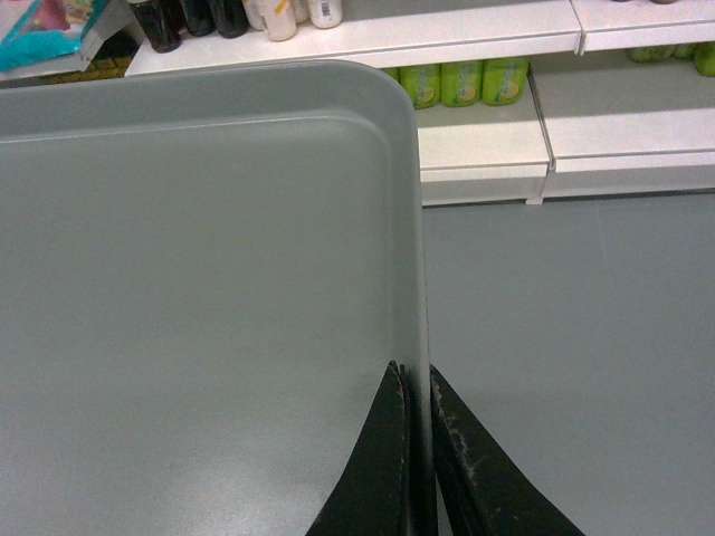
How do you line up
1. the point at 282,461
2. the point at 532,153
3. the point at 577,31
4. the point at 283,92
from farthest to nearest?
1. the point at 532,153
2. the point at 577,31
3. the point at 283,92
4. the point at 282,461

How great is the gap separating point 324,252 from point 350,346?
0.095 ft

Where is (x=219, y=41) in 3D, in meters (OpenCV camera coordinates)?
(-0.309, -0.496, 0.937)

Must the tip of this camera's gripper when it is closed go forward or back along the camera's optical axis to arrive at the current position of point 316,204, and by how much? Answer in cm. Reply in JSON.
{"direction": "forward", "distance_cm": 3.2}

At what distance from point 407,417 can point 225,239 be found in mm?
78

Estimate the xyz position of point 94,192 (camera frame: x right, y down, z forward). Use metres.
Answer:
(-0.089, -0.027, 0.145)

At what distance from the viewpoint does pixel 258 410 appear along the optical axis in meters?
0.102

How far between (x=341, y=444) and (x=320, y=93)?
10.9 cm

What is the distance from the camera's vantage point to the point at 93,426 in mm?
104

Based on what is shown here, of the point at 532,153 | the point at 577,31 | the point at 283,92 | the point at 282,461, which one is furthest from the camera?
the point at 532,153

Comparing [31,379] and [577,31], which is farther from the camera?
[577,31]

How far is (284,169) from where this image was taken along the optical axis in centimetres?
14.2

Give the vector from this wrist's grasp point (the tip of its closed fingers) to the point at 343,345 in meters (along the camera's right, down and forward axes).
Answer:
(-0.014, -0.006, 0.007)

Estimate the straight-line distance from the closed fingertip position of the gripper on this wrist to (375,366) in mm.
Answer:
8

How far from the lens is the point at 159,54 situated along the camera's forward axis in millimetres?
943

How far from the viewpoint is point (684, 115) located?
995 millimetres

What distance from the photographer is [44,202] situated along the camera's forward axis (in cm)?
14.6

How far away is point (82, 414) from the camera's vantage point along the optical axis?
0.106 metres

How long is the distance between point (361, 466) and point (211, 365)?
0.183ft

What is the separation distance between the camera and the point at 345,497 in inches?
2.46

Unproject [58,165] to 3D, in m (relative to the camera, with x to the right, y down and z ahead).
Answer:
(-0.107, -0.038, 0.154)

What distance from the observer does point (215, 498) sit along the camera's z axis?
9.4cm

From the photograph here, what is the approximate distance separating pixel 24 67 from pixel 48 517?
110.2cm

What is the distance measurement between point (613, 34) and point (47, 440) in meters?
0.985

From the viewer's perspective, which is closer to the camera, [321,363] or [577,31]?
[321,363]

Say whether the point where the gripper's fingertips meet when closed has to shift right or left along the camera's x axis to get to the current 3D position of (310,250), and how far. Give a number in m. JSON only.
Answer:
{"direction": "left", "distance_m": 0.024}

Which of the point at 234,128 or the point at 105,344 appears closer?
the point at 105,344
